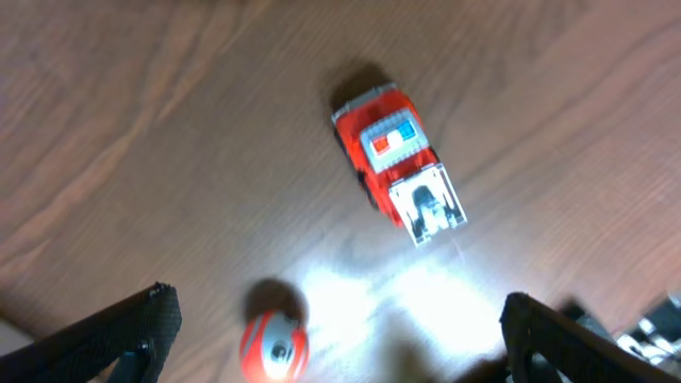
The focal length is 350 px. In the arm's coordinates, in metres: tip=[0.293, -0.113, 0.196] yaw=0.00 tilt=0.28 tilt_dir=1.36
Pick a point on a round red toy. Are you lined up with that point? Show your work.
Round red toy: pixel (272, 350)
Where the gripper would land: (323, 192)
Offset right in the picture ~ -0.041 m
Offset up in the picture ~ -0.118 m
Picture right, in the arm's axes = (cos(yaw), sin(yaw)) = (cos(0.00), sin(0.00)) = (1.000, 0.000)
Picture up, in the arm's axes = (-sin(yaw), cos(yaw)) = (0.000, 1.000)
Move = offset right * picture right + offset up * picture up = -0.041 * (1.000, 0.000) + (-0.118) * (0.000, 1.000) = (-0.041, -0.118) m
New position = tip + move = (0.293, -0.113) + (-0.041, -0.118) = (0.252, -0.231) m
Distance to move = sqrt((-0.041)**2 + (-0.118)**2) = 0.125 m
Lined up (within 0.02 m)? 0.125 >= 0.02, so no
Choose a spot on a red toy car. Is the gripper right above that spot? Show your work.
Red toy car: pixel (405, 184)
Where the gripper would land: (323, 192)
Offset right in the picture ~ 0.052 m
Offset up in the picture ~ 0.017 m
Picture right, in the arm's axes = (cos(yaw), sin(yaw)) = (cos(0.00), sin(0.00)) = (1.000, 0.000)
Picture up, in the arm's axes = (-sin(yaw), cos(yaw)) = (0.000, 1.000)
Move = offset right * picture right + offset up * picture up = 0.052 * (1.000, 0.000) + 0.017 * (0.000, 1.000) = (0.052, 0.017) m
New position = tip + move = (0.293, -0.113) + (0.052, 0.017) = (0.345, -0.096) m
Distance to move = sqrt(0.052**2 + 0.017**2) = 0.055 m
Lined up (within 0.02 m)? 0.055 >= 0.02, so no
